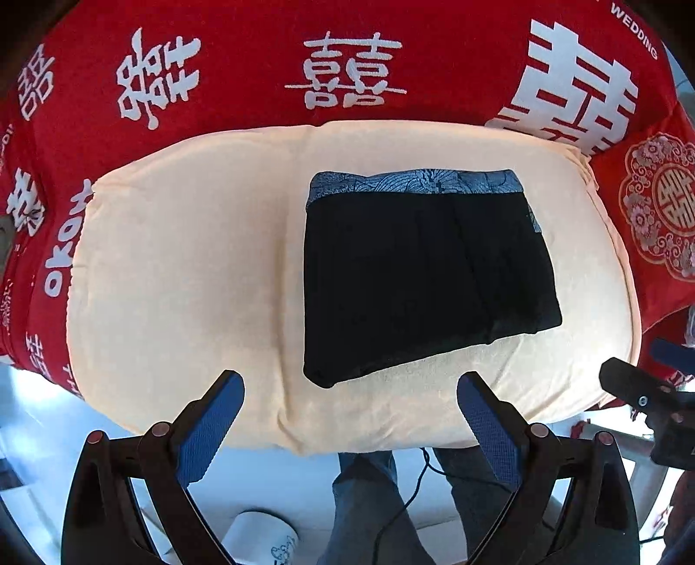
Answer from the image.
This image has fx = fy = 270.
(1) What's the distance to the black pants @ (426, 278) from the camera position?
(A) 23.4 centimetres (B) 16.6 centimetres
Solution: (A) 23.4 centimetres
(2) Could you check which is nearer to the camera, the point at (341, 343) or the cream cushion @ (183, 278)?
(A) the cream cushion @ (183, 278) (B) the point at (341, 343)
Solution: (B) the point at (341, 343)
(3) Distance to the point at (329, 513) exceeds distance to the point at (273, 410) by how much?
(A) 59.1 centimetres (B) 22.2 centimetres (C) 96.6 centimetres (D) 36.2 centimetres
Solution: (D) 36.2 centimetres
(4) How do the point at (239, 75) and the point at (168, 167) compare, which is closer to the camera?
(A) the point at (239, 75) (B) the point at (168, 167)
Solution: (A) the point at (239, 75)
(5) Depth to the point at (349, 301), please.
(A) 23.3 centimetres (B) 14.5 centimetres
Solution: (A) 23.3 centimetres
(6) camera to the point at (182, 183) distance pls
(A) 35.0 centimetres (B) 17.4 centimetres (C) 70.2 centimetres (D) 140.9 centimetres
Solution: (A) 35.0 centimetres
